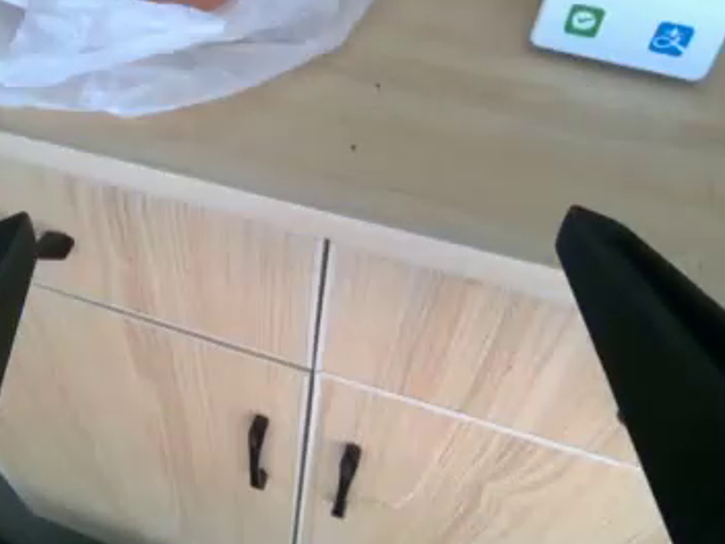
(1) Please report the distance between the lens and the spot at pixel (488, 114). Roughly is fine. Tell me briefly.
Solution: About 35 centimetres from the camera.
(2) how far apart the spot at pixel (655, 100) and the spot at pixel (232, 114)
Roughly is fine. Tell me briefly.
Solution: Looks like 22 centimetres.
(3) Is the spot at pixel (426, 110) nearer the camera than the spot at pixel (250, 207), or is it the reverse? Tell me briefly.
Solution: the spot at pixel (250, 207)
